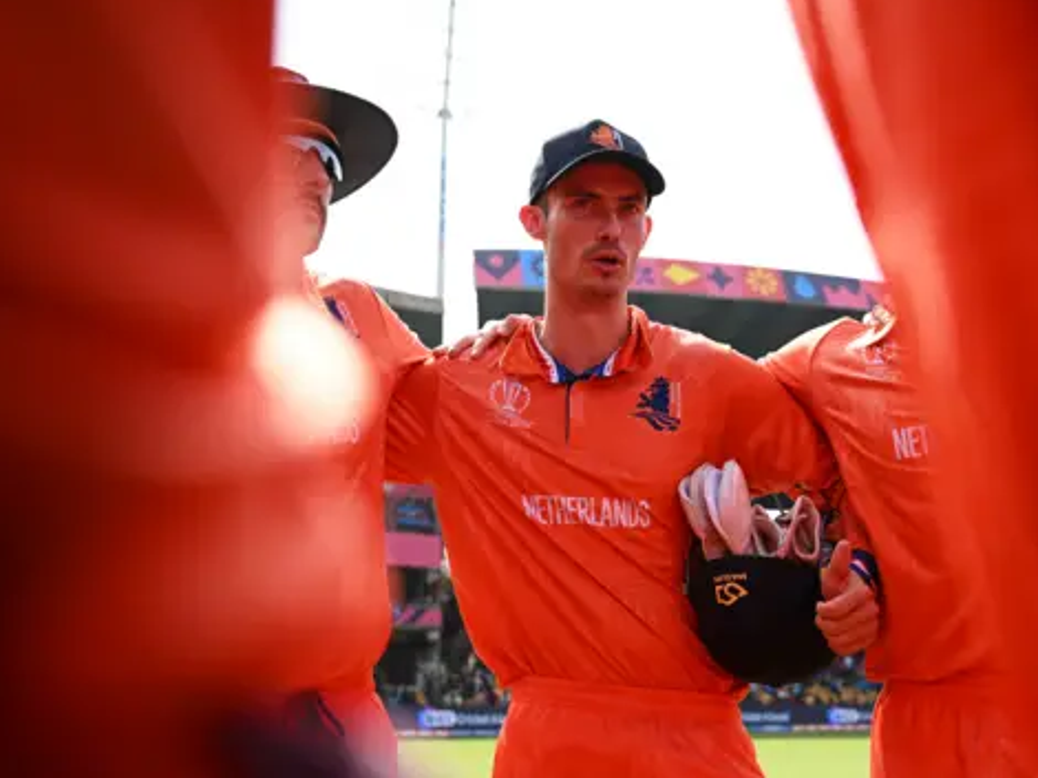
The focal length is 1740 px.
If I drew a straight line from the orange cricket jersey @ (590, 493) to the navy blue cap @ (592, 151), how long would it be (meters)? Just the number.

0.510

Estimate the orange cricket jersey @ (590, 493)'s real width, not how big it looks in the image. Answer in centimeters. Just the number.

55.3

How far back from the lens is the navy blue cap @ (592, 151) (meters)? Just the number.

2.604

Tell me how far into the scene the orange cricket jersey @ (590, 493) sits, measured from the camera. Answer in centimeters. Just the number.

253.0

